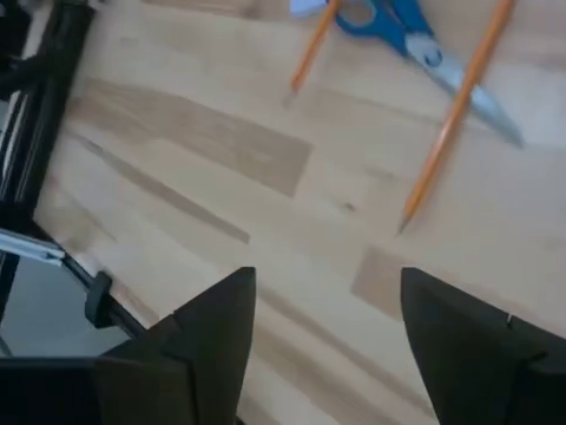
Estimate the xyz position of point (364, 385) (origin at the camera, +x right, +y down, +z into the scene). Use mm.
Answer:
(57, 120, 262)

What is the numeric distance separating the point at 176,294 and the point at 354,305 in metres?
0.186

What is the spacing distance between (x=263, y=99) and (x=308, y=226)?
0.122m

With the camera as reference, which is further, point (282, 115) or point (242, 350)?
point (282, 115)

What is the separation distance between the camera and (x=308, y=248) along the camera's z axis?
29.8 cm

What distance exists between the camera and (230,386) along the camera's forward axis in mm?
81

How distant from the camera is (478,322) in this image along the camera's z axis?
7.0 cm

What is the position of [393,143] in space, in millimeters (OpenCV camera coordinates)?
(78, -49, 269)

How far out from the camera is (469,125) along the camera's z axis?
0.792 ft

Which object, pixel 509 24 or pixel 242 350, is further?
pixel 509 24

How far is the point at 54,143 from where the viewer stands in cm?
53.8

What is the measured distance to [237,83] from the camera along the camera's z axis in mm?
357

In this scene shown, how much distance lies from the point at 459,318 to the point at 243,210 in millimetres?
274

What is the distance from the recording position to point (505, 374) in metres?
0.061

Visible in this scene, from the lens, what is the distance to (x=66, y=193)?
508mm

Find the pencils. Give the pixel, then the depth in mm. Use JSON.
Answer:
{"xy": [451, 124], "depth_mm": 246}

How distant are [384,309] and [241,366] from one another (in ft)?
0.628

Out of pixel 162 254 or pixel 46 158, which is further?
pixel 46 158
